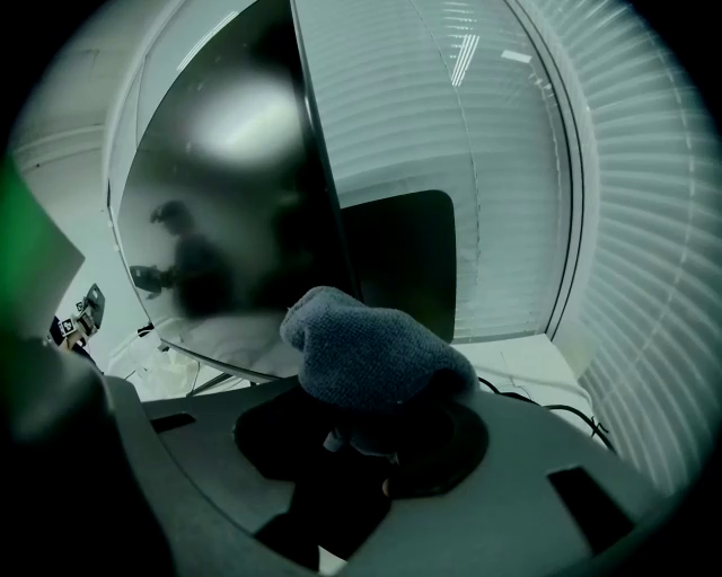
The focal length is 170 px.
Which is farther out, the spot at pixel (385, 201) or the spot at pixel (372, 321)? spot at pixel (385, 201)
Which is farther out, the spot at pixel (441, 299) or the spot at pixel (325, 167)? spot at pixel (441, 299)
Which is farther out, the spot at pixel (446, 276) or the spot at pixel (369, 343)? spot at pixel (446, 276)
